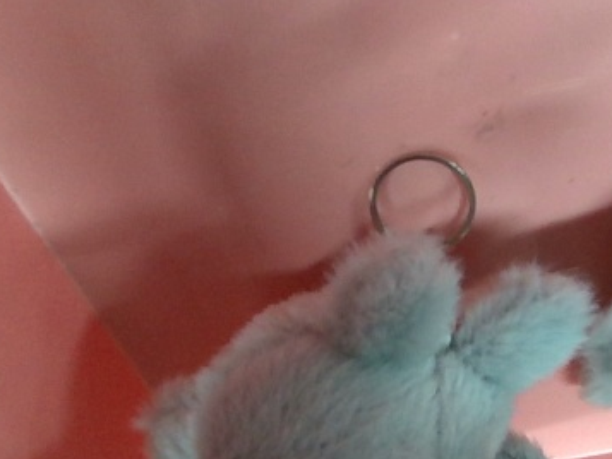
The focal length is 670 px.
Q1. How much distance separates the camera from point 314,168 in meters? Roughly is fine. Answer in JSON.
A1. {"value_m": 0.15}

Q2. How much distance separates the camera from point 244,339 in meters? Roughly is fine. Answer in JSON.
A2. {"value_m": 0.13}

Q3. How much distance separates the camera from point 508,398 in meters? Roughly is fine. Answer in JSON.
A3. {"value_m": 0.12}

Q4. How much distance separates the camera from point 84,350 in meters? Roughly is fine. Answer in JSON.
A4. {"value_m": 0.18}

